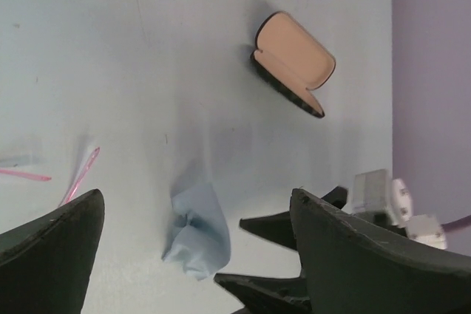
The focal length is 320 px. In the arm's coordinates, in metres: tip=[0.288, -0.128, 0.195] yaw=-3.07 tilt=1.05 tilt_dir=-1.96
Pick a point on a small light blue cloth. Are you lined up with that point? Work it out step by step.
Small light blue cloth: pixel (199, 248)
Where the gripper would land if lowered straight down: (74, 179)
Gap right in the image ≈ 0.139 m
Gap up in the image ≈ -0.087 m
Image right, in the arm's axes = (cos(yaw), sin(yaw)) = (cos(-3.07), sin(-3.07)) = (-0.997, -0.072)
Image up, in the arm's axes = (-sin(yaw), cos(yaw)) = (0.072, -0.997)
Move = gap right × image right + gap up × image up = 0.139 × (-0.997, -0.072) + (-0.087) × (0.072, -0.997) = (-0.145, 0.077) m
Goal = tip + move = (0.288, -0.128) + (-0.145, 0.077) = (0.143, -0.051) m
Length of the move = √((-0.145)² + 0.077²) = 0.164 m
Lined up (within 0.02 m)? 0.164 ≥ 0.02, so no
